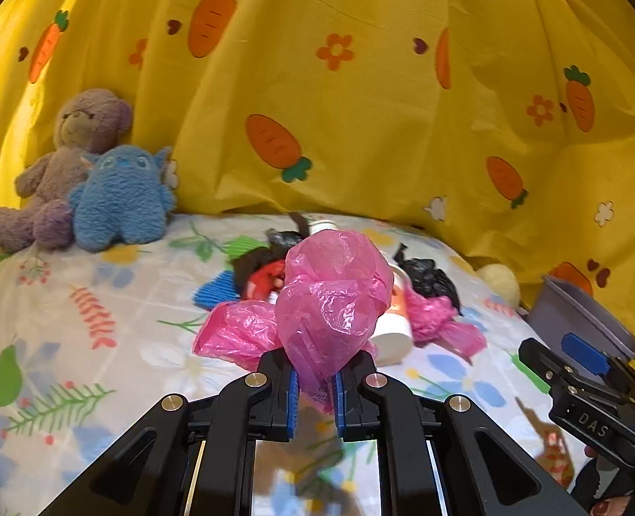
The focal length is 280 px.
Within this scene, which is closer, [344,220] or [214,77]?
[214,77]

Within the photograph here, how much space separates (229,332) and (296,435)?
112mm

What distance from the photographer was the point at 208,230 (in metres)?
0.434

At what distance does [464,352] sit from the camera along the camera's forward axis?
0.859 feet

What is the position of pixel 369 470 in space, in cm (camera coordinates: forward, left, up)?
(14.6, -3.7, -15.0)

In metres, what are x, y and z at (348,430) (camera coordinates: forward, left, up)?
(0.063, -0.008, -0.047)

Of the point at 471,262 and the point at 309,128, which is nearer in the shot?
the point at 309,128

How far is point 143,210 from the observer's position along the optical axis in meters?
0.358

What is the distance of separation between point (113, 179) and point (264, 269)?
1.057 ft

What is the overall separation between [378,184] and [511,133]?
38.9cm

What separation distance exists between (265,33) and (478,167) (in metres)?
0.542

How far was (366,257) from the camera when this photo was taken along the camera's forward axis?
93mm

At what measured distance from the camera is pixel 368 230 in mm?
515

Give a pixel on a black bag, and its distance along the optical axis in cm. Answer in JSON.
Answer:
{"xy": [431, 282], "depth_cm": 31.2}

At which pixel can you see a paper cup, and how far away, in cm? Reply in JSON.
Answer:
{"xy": [393, 321], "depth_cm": 22.7}

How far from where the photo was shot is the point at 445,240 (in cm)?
57.4

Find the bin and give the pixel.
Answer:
(587, 321)

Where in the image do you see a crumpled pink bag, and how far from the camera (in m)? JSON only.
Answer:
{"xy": [332, 311], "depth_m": 0.080}

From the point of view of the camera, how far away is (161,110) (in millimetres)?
392

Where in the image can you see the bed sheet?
(52, 335)

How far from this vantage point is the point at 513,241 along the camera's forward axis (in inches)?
24.01
